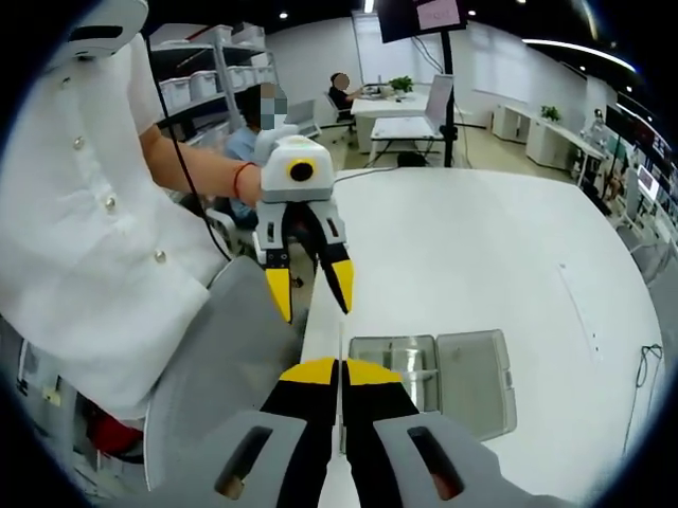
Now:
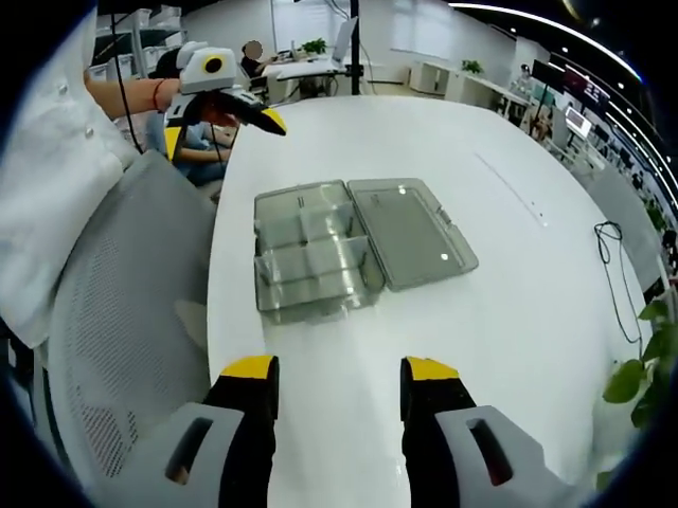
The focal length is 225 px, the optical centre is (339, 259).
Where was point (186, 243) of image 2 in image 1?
[276, 353]
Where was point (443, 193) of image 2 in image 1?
[518, 334]
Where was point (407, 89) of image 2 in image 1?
[490, 135]
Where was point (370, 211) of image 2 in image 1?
[449, 368]
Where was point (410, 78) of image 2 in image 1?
[493, 123]
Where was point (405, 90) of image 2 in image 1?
[488, 137]
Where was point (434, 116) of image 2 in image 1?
[526, 208]
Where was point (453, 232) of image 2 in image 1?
[509, 394]
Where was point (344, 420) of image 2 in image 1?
out of view
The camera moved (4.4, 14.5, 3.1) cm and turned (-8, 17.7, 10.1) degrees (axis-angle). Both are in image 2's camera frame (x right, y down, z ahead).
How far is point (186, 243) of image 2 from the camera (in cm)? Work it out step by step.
Same point in image 1: (276, 353)
Lens distortion: too large to triangulate
Estimated depth ≈ 25.6 cm
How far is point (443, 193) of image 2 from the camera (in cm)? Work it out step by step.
Same point in image 1: (518, 334)
Lens distortion: too large to triangulate
Estimated depth ≈ 33.2 cm
